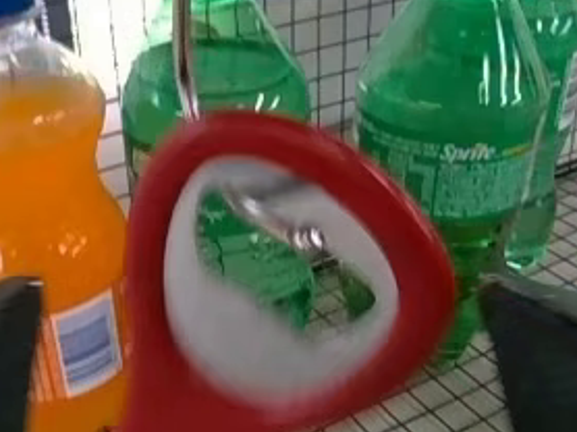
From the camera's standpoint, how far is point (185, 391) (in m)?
0.13

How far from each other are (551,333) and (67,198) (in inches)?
6.35

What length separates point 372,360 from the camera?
0.12m

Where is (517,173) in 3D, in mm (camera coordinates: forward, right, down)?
(281, 74, -14)

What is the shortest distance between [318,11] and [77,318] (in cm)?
28.0

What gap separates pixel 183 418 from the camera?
0.424 ft

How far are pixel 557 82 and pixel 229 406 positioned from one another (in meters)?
0.24

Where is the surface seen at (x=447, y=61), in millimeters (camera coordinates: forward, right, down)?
(267, 49, -49)

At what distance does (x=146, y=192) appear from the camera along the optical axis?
114 mm

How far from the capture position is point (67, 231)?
225 millimetres

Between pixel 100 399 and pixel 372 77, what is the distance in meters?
0.14

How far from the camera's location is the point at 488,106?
0.27 m

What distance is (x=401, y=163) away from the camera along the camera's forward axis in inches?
11.01

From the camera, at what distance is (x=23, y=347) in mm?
95
